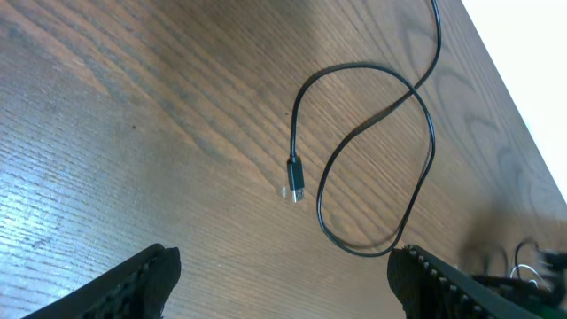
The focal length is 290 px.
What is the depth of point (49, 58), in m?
0.181
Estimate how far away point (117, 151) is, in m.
0.209
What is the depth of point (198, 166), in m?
0.241
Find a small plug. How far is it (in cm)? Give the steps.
Position in the image: (294, 162)
Edge pixels: (293, 157), (298, 200)
Apparent size = sqrt((298 - 293)^2 + (200 - 157)^2) = 43 px
True size: about 4.6 cm
Depth = focal length * true size / apparent size = 290 * 4.6 / 43 = 31.0 cm
